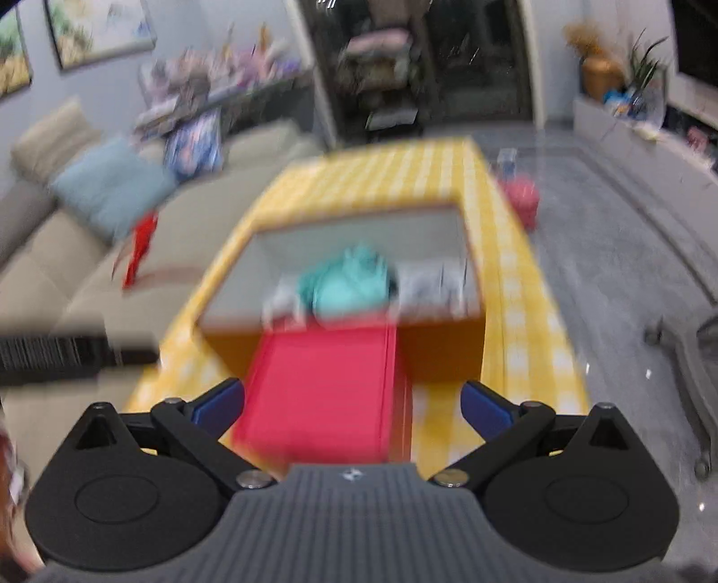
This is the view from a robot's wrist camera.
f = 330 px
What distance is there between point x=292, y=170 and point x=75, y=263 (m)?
0.834 m or so.
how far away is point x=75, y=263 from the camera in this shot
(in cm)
Somewhere near 86.8 cm.
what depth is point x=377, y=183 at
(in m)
Roughly 0.768 m.
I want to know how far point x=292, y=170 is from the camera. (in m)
I'd estimate 0.992 m.
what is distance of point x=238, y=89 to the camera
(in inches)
I'd say 50.4 in.
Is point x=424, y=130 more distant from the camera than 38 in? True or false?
True.
